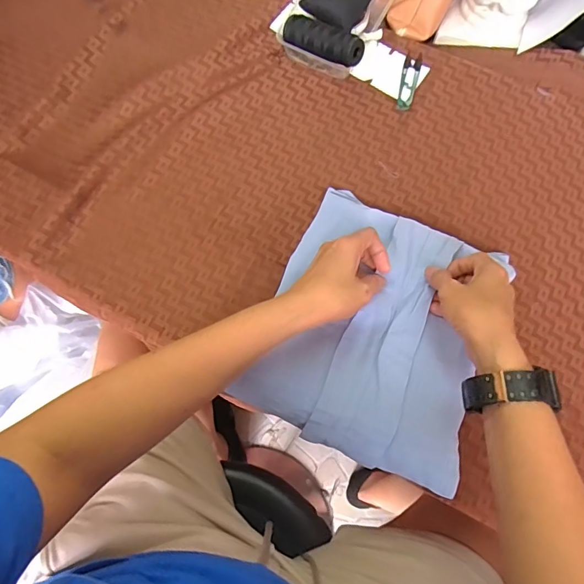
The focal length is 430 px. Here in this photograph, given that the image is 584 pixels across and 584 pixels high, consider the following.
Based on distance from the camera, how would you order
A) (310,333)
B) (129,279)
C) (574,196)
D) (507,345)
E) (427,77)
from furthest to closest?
(427,77) → (574,196) → (129,279) → (310,333) → (507,345)

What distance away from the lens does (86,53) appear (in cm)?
59.1

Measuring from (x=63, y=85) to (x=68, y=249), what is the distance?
238mm

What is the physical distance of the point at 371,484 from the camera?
2.945 ft

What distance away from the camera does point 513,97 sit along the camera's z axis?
1.943 feet

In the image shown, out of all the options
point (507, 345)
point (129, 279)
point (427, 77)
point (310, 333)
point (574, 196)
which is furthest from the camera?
point (427, 77)

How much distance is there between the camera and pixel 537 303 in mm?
499

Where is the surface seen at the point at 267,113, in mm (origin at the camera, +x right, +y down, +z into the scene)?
(-33, -240, 578)

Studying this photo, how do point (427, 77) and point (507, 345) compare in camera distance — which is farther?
point (427, 77)

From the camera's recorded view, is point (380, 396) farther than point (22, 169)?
No

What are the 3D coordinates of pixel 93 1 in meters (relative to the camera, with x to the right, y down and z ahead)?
(-0.281, -0.412, 0.609)

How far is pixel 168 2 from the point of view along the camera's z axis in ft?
2.05

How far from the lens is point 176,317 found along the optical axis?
1.591 ft

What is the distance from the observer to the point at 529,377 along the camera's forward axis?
330mm

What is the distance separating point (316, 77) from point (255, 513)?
1.968ft

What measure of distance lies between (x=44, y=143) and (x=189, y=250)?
0.24 metres

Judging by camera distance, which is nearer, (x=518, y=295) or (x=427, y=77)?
(x=518, y=295)

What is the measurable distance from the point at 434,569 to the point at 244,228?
451 mm

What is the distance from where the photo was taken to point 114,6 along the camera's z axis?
609mm

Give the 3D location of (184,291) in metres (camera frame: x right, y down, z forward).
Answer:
(-0.123, 0.000, 0.495)

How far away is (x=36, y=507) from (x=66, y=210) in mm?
351

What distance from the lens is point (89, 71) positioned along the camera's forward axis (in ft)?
1.91

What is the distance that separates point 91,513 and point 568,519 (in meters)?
0.42
